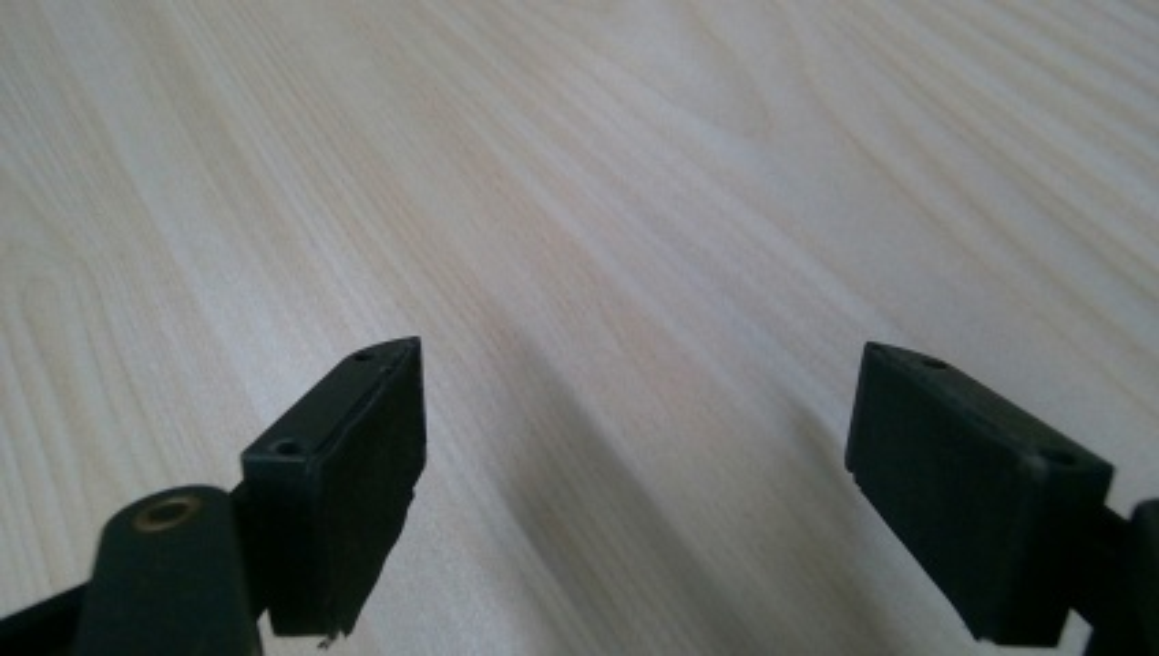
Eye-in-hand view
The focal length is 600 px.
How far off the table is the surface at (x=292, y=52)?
Its height is 0 mm.
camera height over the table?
The camera is at 122 mm.
